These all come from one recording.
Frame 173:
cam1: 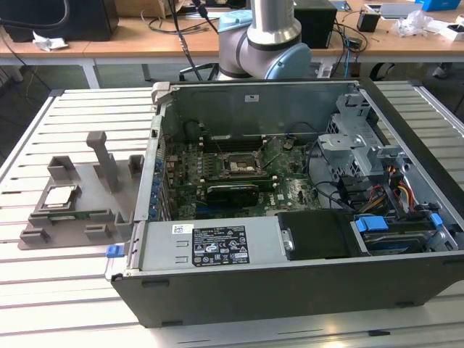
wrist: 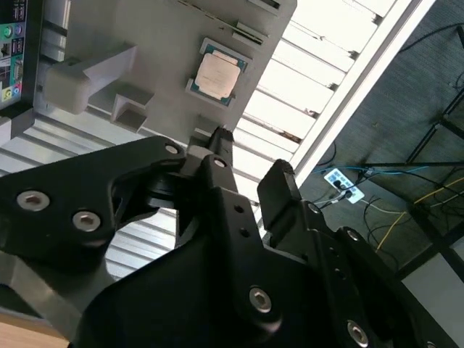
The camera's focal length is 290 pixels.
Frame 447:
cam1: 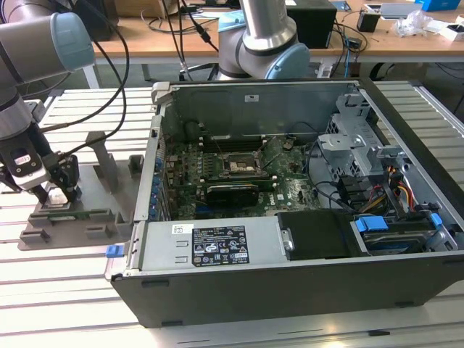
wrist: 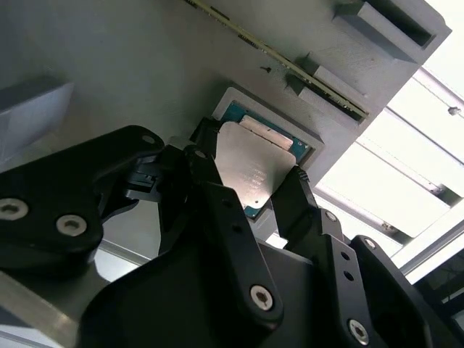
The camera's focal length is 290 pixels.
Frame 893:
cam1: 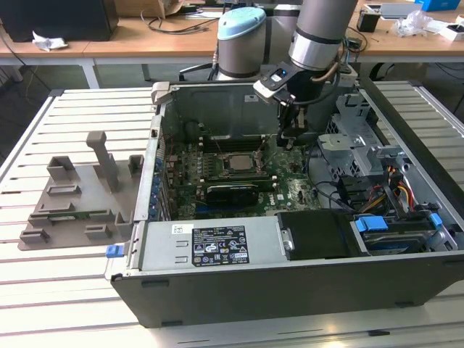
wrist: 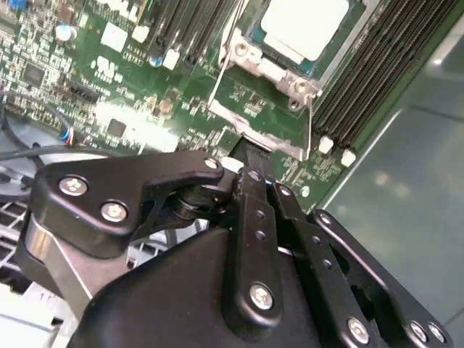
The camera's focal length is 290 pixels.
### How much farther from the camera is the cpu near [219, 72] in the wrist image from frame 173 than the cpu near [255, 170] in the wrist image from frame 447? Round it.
17 centimeters

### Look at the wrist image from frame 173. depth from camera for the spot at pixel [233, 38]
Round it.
around 31 centimeters

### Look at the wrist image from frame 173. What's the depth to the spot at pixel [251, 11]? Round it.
around 30 centimeters

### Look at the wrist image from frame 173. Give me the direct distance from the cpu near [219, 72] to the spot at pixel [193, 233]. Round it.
around 26 centimeters

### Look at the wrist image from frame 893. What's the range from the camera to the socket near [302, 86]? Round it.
around 19 centimeters

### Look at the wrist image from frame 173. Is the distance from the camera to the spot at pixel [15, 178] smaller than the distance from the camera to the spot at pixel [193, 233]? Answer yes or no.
yes

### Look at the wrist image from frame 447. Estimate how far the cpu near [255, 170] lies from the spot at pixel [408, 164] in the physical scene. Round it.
around 10 centimeters

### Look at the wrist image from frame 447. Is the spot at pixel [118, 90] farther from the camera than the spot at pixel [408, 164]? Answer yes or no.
no

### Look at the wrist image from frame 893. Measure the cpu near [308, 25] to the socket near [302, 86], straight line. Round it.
around 4 centimeters

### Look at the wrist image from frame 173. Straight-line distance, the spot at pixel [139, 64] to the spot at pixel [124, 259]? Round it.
around 36 centimeters

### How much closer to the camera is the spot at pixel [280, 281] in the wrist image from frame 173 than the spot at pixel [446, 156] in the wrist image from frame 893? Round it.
7 centimeters

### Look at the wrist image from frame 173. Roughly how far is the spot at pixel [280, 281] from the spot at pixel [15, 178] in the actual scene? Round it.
around 7 centimeters

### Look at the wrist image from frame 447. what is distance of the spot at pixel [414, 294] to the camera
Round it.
around 9 centimeters

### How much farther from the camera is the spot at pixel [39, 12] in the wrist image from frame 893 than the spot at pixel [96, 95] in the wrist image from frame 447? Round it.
2 centimeters

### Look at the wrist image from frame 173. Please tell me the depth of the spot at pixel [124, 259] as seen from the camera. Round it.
around 52 centimeters

